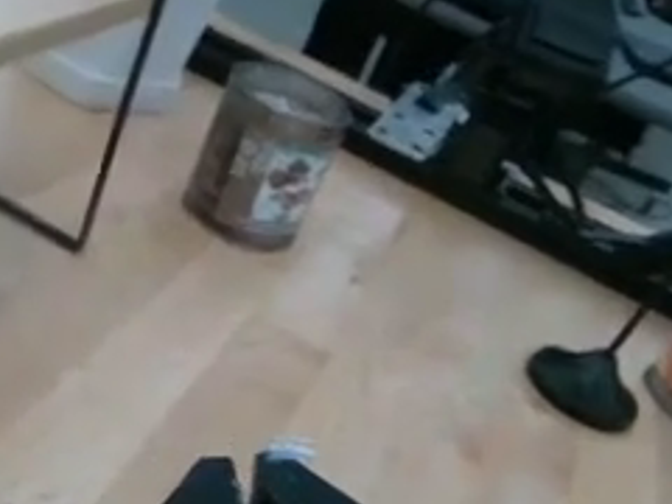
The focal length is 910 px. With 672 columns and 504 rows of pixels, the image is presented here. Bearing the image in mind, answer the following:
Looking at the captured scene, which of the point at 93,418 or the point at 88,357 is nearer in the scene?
the point at 93,418

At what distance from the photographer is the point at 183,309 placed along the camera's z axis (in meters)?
0.471

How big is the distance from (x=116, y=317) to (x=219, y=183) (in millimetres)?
131

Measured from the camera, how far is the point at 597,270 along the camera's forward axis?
746 millimetres

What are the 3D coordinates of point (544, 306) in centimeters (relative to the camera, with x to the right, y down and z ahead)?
(13.9, 3.9, 66.3)

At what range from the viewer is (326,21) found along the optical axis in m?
1.102

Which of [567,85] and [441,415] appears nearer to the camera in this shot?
[441,415]

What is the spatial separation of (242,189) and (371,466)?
0.616 feet

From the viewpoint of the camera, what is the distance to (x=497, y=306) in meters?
0.631

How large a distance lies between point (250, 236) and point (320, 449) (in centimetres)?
16.7

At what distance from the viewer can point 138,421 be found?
0.384 m

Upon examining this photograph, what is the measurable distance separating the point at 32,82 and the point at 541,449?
1.344 feet

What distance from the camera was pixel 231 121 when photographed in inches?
20.90

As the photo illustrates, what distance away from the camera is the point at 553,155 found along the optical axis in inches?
30.36

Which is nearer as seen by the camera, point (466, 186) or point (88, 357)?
point (88, 357)

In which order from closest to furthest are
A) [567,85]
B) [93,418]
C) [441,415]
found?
[93,418] → [441,415] → [567,85]

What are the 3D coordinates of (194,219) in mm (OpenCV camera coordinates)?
(-88, -20, 557)

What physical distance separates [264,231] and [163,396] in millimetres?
168

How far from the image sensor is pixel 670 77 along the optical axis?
1.135 m

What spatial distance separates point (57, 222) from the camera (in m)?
0.488

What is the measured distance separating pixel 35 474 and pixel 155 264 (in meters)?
0.182

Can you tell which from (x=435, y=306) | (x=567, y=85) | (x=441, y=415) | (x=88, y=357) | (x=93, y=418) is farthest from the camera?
(x=567, y=85)

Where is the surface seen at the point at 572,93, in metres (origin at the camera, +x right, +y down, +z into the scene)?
(0.166, -0.113, 0.717)
